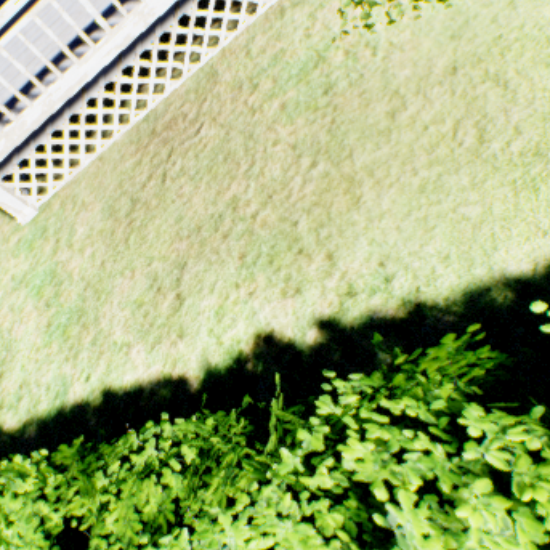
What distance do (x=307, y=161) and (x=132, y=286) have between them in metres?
2.18

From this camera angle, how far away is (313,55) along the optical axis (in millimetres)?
5634

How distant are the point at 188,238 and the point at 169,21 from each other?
2.80 m

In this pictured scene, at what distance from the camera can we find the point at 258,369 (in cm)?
416

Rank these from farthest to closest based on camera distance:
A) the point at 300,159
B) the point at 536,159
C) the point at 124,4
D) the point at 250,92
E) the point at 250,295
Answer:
the point at 124,4, the point at 250,92, the point at 300,159, the point at 250,295, the point at 536,159

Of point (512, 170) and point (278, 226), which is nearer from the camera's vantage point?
point (512, 170)

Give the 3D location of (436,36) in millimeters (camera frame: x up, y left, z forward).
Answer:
(2210, -1455, 4961)

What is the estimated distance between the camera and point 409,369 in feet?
6.32

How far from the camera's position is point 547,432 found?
1.70 metres

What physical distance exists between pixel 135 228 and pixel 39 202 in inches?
84.0

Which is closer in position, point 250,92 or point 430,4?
point 430,4

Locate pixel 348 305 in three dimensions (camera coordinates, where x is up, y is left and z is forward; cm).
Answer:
(-23, -54, 408)

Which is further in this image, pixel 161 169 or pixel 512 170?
pixel 161 169

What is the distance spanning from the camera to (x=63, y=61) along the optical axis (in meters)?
6.38

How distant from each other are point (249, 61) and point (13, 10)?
2663mm

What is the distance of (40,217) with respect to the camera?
669 centimetres

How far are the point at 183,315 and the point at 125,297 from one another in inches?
33.4

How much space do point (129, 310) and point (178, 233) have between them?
3.13ft

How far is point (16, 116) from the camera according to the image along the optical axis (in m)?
6.30

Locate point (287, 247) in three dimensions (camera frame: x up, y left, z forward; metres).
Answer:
(0.24, -0.09, 4.59)

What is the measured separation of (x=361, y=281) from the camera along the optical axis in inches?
163

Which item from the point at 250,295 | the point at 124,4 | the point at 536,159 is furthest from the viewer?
the point at 124,4

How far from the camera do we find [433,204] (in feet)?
13.7
